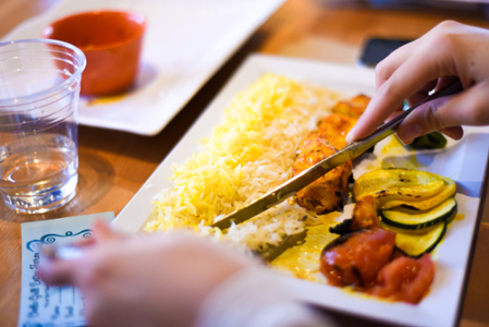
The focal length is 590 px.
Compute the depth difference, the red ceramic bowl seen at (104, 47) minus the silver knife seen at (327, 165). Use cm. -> Approx. 11.8 cm
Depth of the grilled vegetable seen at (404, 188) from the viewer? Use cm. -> Approx. 39.3 cm
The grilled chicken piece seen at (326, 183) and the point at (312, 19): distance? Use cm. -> Approx. 36.6 cm
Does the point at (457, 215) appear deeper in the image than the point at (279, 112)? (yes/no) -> No
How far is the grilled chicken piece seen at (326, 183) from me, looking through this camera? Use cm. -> Approx. 39.5 cm
